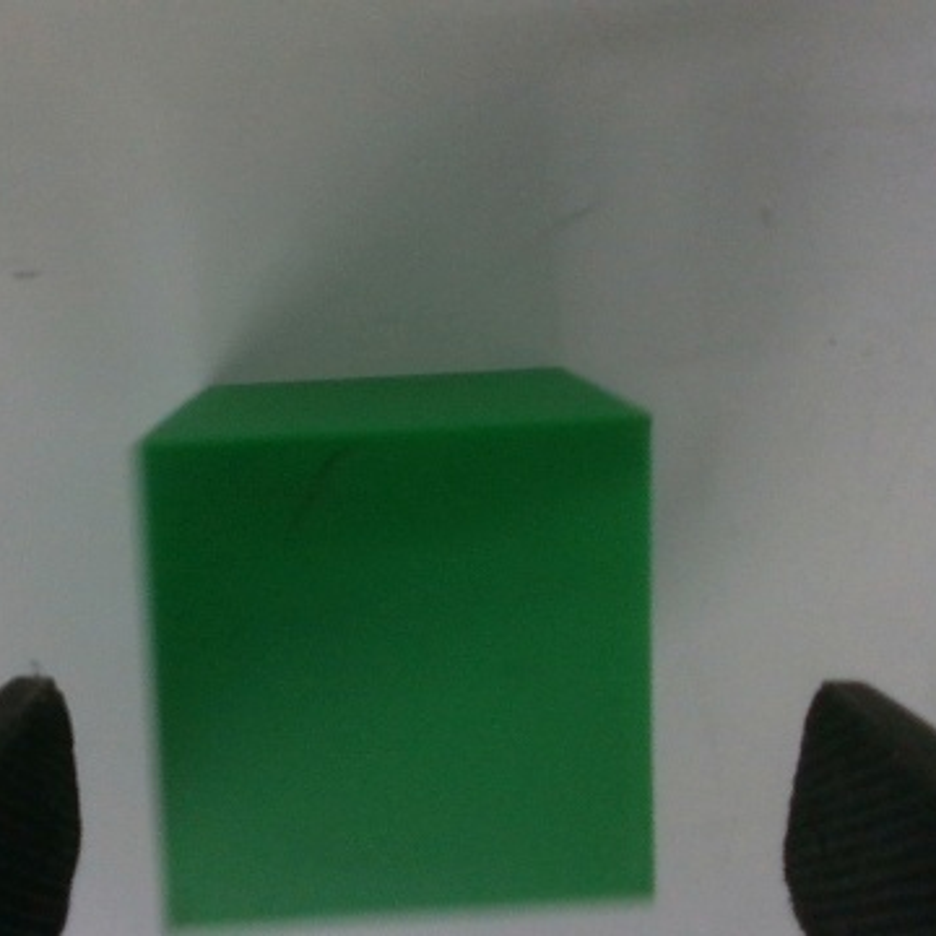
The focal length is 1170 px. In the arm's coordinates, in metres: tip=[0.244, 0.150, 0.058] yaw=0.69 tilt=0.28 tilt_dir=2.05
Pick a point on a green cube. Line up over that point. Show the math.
Green cube: pixel (399, 661)
Spot straight below the gripper: (421, 791)
Error right in the picture ≈ -0.002 m
Error up in the picture ≈ 0.013 m
Picture right, in the arm's axes = (cos(yaw), sin(yaw)) = (cos(0.69), sin(0.69)) = (0.771, 0.637)
Picture up, in the arm's axes = (-sin(yaw), cos(yaw)) = (-0.637, 0.771)
Move = error right × picture right + error up × picture up = -0.002 × (0.771, 0.637) + 0.013 × (-0.637, 0.771) = (-0.010, 0.009) m
Goal = tip + move = (0.244, 0.150) + (-0.010, 0.009) = (0.234, 0.159) m
Length of the move = √((-0.010)² + 0.009²) = 0.013 m
Already lined up (within 0.02 m)? 0.013 < 0.02, so yes
